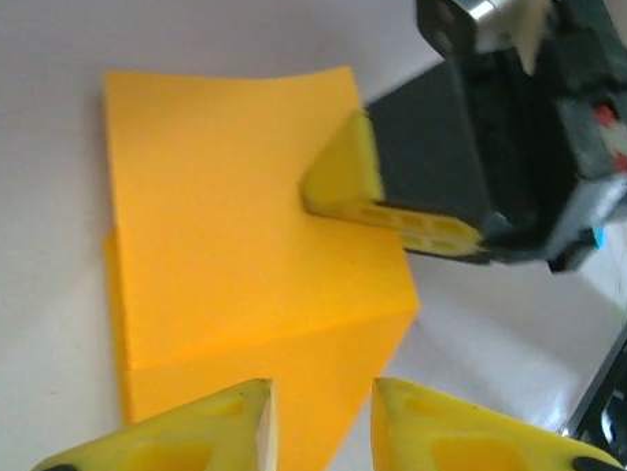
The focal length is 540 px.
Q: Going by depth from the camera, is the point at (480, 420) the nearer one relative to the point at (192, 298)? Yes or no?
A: Yes.
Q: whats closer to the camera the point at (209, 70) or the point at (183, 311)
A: Looks like the point at (183, 311).
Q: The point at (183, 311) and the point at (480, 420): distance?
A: Best guess: 12.1 cm.
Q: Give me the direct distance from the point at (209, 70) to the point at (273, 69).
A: The distance is about 3.4 cm.
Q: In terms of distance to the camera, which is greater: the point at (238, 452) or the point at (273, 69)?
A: The point at (273, 69) lies farther out.
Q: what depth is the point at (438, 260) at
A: 29.3 cm, roughly.
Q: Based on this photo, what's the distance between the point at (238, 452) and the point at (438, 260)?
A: 23.8 cm
